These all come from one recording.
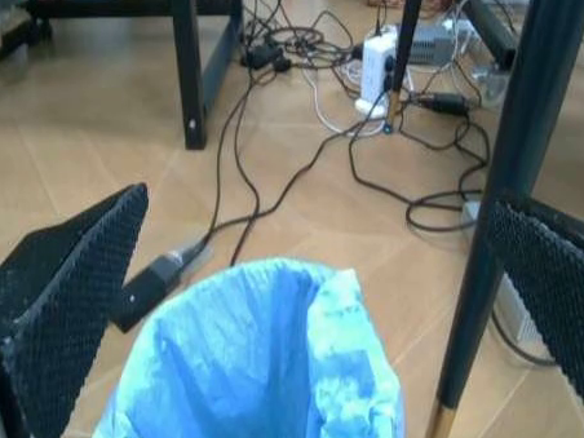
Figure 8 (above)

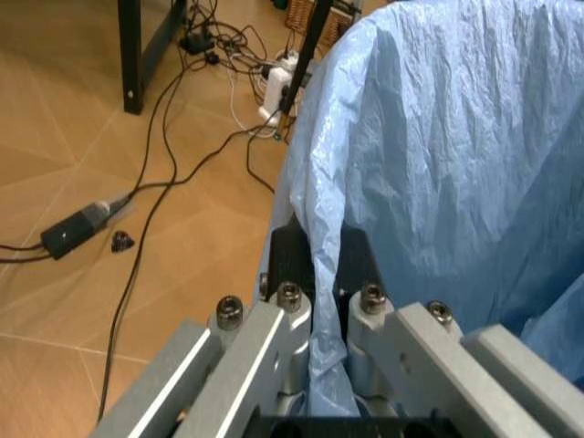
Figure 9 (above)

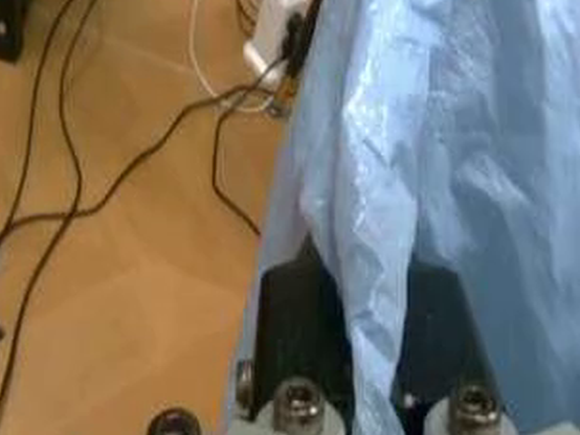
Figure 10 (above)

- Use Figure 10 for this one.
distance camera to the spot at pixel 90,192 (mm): 1103
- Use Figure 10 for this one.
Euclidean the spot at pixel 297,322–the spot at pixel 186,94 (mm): 1225
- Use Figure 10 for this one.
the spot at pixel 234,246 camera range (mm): 1143
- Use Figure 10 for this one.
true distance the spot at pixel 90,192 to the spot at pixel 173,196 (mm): 145
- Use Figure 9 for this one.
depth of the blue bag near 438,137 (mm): 138
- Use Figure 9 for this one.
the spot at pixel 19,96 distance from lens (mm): 920
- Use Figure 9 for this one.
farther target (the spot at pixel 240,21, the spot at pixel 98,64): spot at pixel 240,21
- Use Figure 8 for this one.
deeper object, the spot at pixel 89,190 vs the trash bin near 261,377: spot at pixel 89,190
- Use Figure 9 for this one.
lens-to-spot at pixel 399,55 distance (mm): 125
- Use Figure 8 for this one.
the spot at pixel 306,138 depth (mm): 1164
